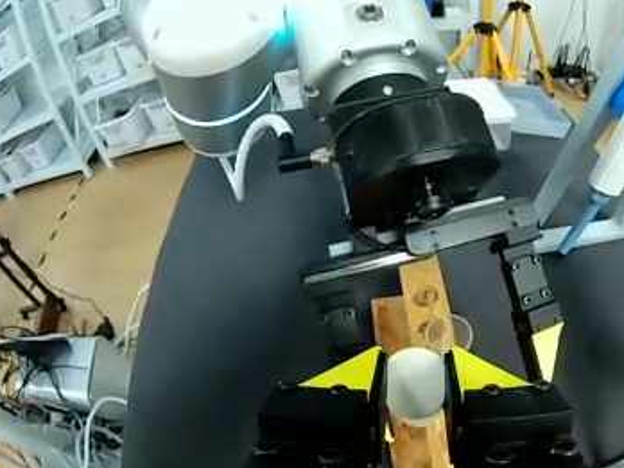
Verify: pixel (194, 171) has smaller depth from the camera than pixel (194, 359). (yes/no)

No.

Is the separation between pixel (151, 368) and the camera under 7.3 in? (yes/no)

No.

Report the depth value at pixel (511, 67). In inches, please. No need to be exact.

65

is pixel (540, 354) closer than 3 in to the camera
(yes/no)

No.

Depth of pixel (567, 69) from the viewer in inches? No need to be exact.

77

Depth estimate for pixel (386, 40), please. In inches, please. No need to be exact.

7

